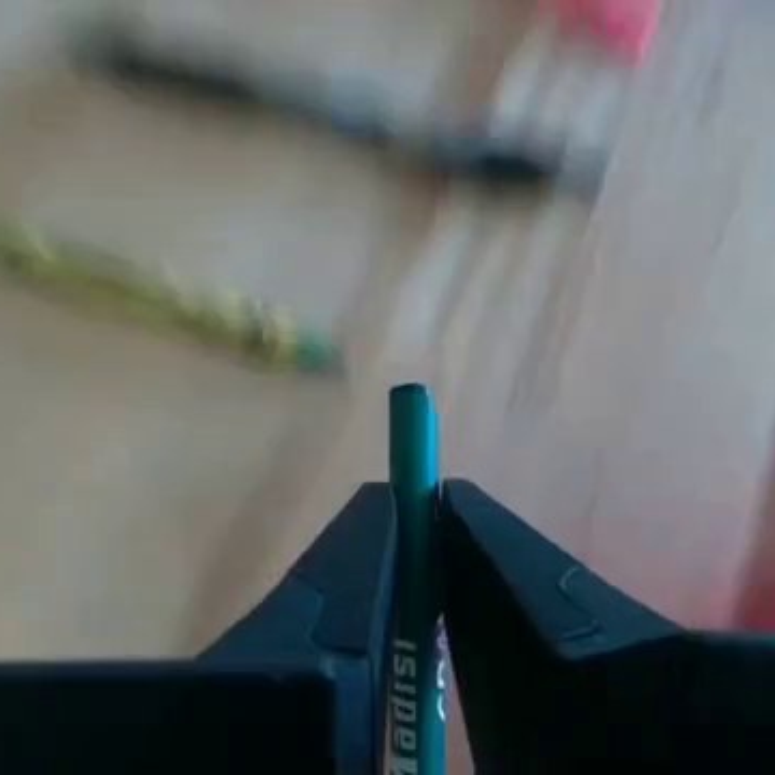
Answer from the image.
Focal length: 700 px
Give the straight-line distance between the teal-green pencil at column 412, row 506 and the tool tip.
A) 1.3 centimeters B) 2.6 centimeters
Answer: A
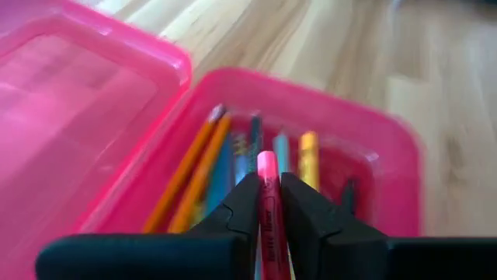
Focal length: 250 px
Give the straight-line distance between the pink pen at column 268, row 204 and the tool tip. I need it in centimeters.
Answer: 2.1 centimeters
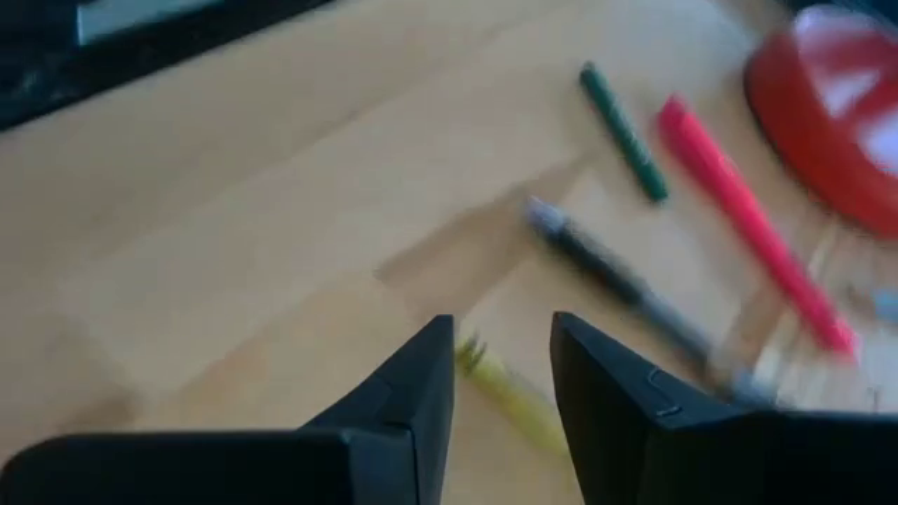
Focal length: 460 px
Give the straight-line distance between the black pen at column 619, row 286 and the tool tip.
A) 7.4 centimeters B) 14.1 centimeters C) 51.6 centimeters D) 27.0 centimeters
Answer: A
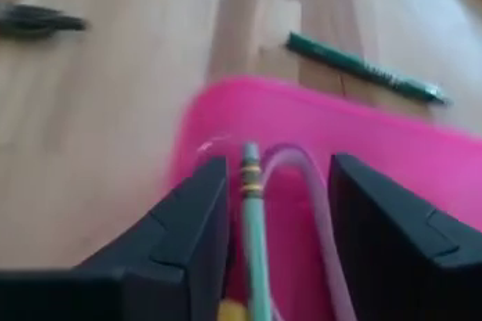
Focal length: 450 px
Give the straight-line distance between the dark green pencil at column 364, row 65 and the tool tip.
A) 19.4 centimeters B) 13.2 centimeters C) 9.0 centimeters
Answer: B
